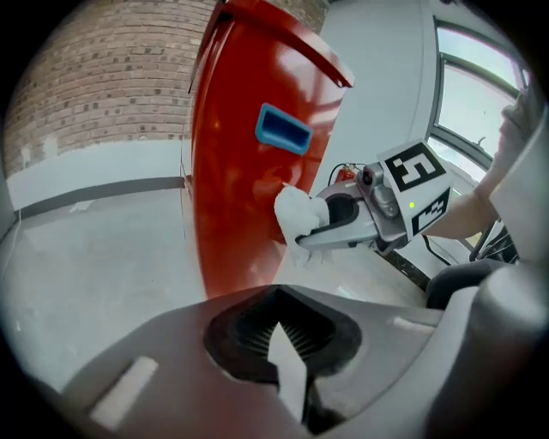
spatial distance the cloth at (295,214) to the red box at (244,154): 86 millimetres
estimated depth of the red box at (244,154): 115 millimetres
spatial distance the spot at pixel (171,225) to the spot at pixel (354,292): 832 millimetres
